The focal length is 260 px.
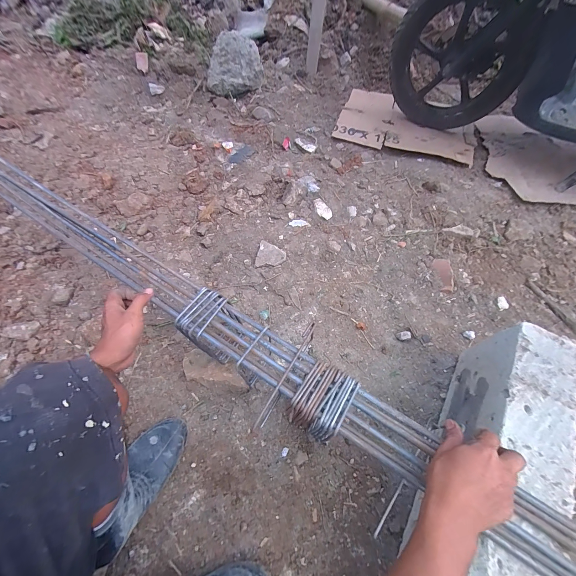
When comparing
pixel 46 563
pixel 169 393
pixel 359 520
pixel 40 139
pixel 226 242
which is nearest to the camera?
pixel 46 563

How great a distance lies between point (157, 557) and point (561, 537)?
0.612 metres

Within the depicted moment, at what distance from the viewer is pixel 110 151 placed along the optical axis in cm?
105.2

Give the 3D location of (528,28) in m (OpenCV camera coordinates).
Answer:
(0.762, -0.821, 0.826)

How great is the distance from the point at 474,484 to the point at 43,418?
15.92 inches

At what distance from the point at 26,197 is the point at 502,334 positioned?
3.550ft

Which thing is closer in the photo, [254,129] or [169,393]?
[169,393]

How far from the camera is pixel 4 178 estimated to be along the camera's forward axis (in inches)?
24.54

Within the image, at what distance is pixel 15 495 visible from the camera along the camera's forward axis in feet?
0.604

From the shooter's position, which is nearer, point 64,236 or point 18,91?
point 64,236

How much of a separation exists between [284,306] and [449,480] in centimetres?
50.1

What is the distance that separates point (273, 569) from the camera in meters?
0.453

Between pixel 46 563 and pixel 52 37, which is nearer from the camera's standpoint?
pixel 46 563

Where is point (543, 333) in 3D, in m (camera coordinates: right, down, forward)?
(0.466, 0.084, 0.477)

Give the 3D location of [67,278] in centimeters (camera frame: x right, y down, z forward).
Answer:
(-63.9, -2.6, 75.5)

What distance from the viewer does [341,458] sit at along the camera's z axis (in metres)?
0.550

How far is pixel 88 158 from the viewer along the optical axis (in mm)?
1028

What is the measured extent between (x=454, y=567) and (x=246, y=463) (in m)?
0.402

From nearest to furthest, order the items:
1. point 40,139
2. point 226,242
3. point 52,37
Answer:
1. point 226,242
2. point 40,139
3. point 52,37

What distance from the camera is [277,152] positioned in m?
1.131

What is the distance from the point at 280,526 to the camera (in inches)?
19.21

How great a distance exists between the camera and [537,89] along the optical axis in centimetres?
91.0

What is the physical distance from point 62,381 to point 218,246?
64.7 cm
